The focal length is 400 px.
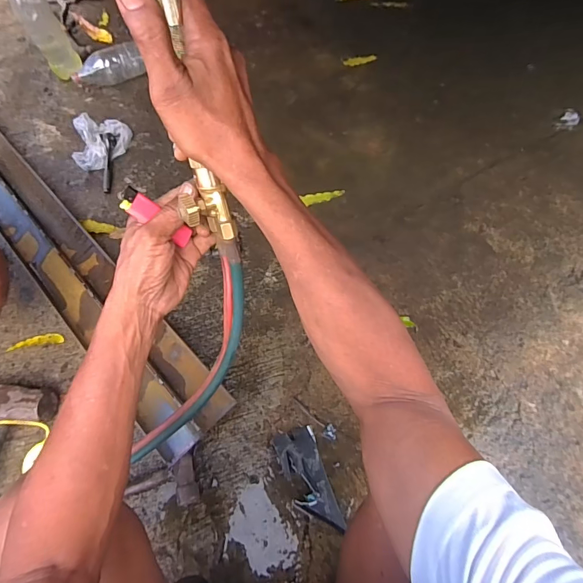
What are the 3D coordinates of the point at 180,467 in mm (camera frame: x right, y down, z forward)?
(-190, 302, 683)

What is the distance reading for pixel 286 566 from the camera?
0.625 m

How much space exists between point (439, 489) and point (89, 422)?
0.943 ft

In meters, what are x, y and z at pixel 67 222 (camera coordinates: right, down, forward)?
(-0.540, -0.167, 0.958)

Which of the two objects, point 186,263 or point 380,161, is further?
point 380,161

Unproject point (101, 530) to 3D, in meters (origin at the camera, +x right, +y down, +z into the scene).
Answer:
(-0.163, 0.205, 0.342)

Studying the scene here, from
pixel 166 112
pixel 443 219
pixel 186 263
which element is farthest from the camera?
pixel 443 219

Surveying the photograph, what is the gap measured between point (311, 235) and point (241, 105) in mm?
112

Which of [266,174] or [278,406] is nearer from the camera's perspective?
[266,174]

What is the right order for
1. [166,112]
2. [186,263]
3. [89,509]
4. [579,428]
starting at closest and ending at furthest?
[166,112], [89,509], [186,263], [579,428]

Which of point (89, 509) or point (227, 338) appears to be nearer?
point (89, 509)

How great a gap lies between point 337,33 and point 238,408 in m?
1.289

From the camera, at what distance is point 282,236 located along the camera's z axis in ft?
1.049

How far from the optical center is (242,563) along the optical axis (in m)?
0.630

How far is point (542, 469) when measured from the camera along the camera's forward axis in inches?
26.73

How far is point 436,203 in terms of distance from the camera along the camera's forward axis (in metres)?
0.999

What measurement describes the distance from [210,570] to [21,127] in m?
1.269

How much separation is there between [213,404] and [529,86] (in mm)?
1334

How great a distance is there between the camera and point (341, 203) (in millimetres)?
1006

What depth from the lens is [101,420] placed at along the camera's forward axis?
0.353 m

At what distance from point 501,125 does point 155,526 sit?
1.293 meters

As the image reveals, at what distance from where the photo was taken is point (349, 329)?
1.089 feet

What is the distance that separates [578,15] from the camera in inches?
56.33
